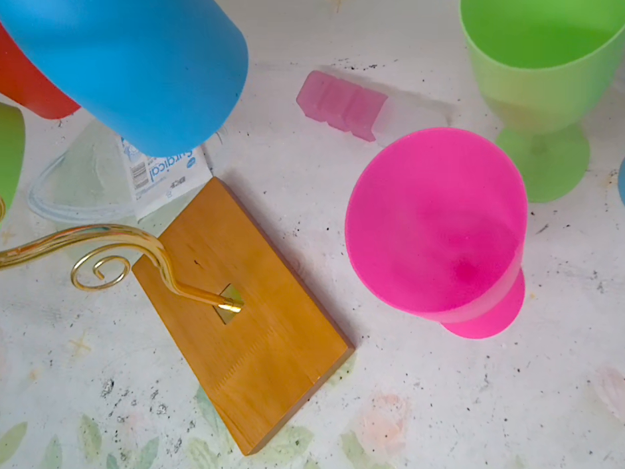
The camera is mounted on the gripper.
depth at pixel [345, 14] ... 462 millimeters
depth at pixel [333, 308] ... 386 millimeters
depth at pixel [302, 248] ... 415 millimeters
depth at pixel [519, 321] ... 314 millimeters
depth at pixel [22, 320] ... 549 millimeters
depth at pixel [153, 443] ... 432 millimeters
